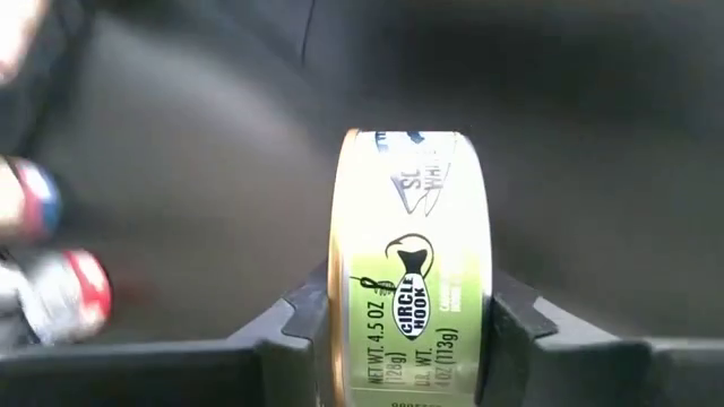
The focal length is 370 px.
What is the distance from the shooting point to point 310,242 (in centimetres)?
33.9

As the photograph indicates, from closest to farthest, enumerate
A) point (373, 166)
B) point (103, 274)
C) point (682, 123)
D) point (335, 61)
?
point (373, 166) < point (682, 123) < point (335, 61) < point (103, 274)

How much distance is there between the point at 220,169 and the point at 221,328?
16.1cm

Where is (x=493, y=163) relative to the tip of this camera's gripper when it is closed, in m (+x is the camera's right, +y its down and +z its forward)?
(0.089, -0.051, 0.185)

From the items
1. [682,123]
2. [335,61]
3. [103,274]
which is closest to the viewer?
[682,123]

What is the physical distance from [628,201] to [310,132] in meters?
0.265

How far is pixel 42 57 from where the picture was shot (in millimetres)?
462

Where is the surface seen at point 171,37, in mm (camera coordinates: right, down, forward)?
(-224, -188, 413)

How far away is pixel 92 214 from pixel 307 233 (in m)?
0.286

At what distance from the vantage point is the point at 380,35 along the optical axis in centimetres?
33.3

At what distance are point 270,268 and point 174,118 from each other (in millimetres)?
204

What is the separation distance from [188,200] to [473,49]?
0.316 meters

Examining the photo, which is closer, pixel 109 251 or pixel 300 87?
pixel 300 87

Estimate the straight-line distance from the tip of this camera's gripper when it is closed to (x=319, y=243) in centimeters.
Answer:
23.5

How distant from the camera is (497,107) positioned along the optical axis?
0.973ft

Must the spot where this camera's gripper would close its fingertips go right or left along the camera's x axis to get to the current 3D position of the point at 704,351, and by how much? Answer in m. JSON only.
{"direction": "right", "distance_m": 0.022}

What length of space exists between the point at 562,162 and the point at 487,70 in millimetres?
96

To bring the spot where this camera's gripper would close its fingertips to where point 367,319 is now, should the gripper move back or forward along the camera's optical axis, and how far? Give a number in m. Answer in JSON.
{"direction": "back", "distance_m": 0.037}

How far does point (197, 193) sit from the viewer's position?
1.261 ft

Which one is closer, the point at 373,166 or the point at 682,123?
the point at 373,166

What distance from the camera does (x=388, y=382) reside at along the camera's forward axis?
74 millimetres

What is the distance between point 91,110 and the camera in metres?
0.445

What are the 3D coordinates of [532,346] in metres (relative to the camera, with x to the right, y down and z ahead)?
(0.027, 0.024, 0.061)

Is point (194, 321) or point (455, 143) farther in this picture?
point (194, 321)

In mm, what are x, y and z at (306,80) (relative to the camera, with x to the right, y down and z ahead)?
(-61, -119, 353)

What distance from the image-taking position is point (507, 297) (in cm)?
7.4

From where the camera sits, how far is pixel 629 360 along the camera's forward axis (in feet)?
0.137
